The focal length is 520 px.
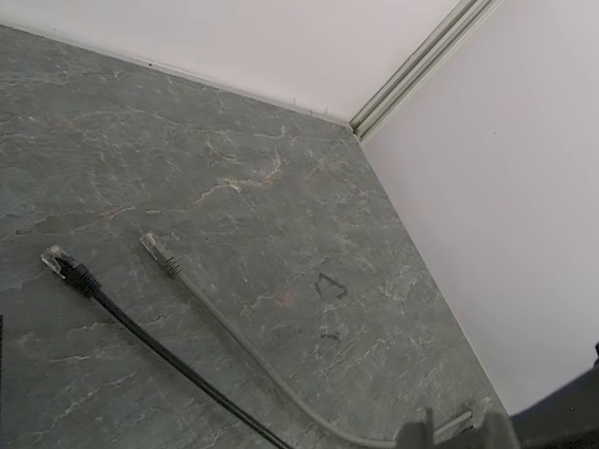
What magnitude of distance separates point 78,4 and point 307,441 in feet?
1.545

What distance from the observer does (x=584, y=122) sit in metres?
0.697

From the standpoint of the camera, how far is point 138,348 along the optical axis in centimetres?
45.2

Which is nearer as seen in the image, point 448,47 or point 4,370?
point 4,370

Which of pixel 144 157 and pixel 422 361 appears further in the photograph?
pixel 422 361

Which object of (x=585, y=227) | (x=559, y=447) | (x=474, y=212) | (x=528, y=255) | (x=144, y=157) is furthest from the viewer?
(x=474, y=212)

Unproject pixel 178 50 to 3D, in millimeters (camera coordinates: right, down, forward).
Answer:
(-144, -207, 693)

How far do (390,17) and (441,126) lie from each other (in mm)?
196

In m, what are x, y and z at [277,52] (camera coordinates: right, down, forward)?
(-0.029, -0.233, 0.762)

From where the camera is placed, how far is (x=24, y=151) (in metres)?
0.496

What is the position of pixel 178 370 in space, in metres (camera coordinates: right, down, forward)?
(-0.085, 0.101, 0.455)

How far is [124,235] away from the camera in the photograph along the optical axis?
19.82 inches

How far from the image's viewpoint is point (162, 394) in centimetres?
44.2

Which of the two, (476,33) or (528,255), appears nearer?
(528,255)

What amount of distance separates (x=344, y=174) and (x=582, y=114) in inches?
14.78

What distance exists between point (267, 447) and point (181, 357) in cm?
9.7

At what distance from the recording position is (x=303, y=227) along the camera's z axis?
0.666 metres

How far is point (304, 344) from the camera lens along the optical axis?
21.74 inches

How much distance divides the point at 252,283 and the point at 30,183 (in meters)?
0.199

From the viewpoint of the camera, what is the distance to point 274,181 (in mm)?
684

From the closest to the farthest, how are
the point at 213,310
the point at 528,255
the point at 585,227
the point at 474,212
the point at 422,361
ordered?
1. the point at 213,310
2. the point at 422,361
3. the point at 585,227
4. the point at 528,255
5. the point at 474,212

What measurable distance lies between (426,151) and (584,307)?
0.356 meters

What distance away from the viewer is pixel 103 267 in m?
0.476
